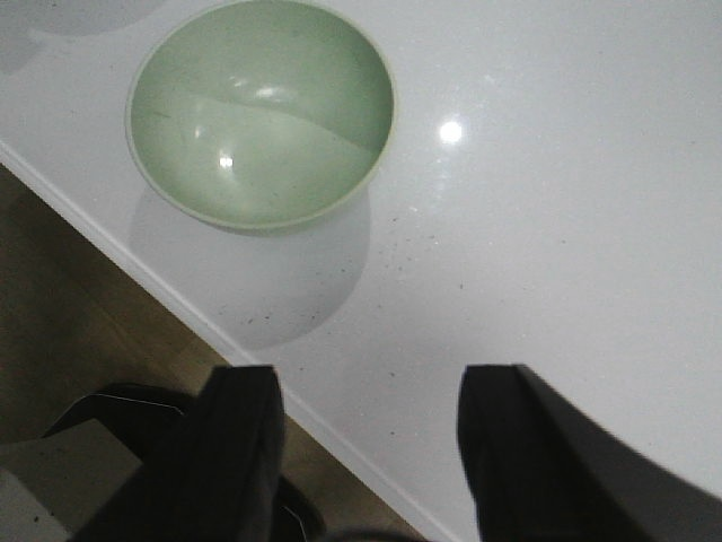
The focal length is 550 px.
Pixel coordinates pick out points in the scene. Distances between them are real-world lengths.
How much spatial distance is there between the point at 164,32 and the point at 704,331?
1.215ft

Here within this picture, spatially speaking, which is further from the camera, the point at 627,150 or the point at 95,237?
the point at 627,150

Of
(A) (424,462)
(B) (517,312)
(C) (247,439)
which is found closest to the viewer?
(C) (247,439)

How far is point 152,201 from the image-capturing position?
1.063 feet

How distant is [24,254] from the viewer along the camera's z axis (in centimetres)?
110.5

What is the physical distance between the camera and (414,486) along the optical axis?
0.276 metres

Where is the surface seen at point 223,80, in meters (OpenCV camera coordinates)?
(-0.075, -0.100, 0.314)

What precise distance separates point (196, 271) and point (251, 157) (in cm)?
7.2

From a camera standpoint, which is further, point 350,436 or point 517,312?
point 517,312

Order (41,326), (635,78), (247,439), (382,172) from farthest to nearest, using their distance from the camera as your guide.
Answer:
(41,326)
(635,78)
(382,172)
(247,439)

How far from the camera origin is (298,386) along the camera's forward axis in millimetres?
291

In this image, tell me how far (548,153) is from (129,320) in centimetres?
92.7

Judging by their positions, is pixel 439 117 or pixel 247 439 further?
pixel 439 117

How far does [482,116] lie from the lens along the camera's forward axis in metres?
0.347

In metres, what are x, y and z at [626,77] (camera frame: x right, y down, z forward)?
(0.172, -0.115, 0.358)

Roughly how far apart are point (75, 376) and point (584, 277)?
0.984 m

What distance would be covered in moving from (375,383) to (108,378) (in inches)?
34.73

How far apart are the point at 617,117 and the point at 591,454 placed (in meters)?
0.318

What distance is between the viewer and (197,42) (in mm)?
295

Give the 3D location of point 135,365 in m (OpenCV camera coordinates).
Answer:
(-0.410, 0.198, 1.035)

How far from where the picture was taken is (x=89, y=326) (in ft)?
3.470

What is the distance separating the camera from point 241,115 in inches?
12.59

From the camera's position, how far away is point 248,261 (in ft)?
1.025
